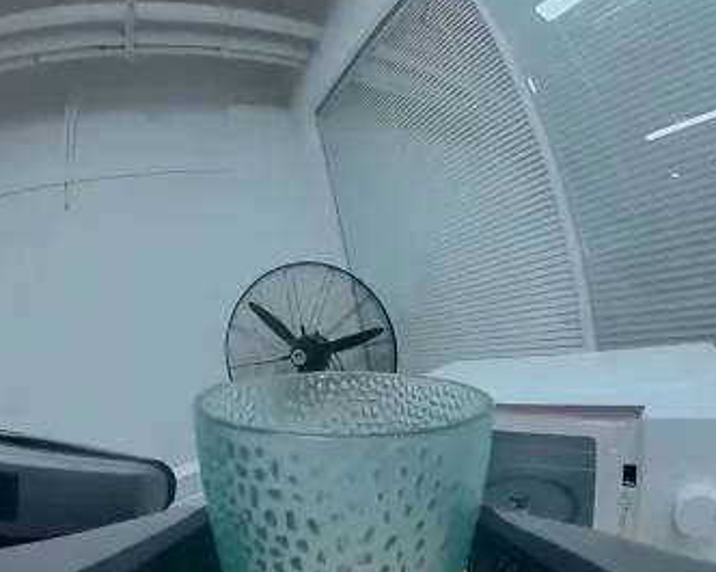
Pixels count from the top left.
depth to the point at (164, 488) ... 4.1 in.
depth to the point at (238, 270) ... 65.0 in.
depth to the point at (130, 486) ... 3.7 in.
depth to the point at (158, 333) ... 55.0 in.
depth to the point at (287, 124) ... 79.7 in.
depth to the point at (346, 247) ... 66.7 in.
